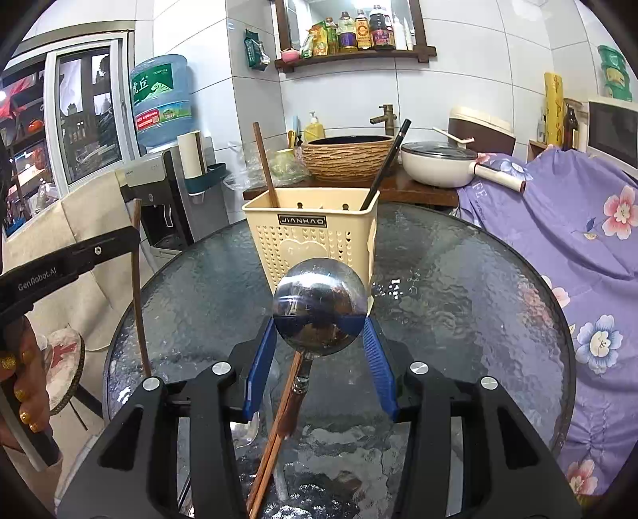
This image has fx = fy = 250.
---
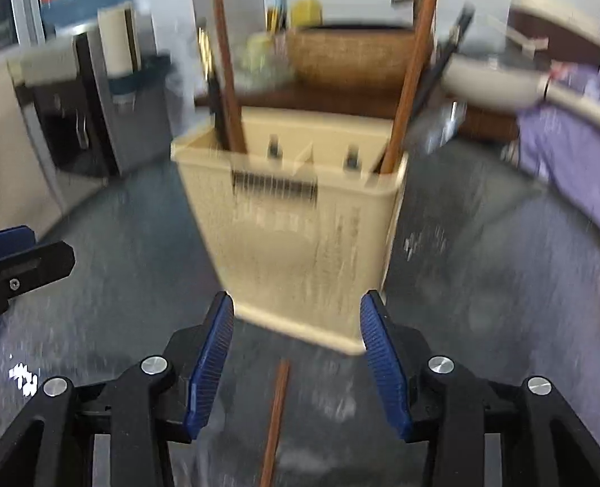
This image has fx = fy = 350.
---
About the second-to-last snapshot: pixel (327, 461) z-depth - 6.5 inches
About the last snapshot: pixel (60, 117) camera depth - 31.1 inches
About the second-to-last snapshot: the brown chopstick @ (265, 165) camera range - 11.7 inches
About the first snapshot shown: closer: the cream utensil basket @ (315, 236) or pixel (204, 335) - the cream utensil basket @ (315, 236)
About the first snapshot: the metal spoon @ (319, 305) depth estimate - 4.5 inches
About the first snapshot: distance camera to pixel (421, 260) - 16.2 inches
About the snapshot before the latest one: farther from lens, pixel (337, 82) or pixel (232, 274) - pixel (337, 82)
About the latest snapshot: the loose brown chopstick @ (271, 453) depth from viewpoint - 8.2 inches
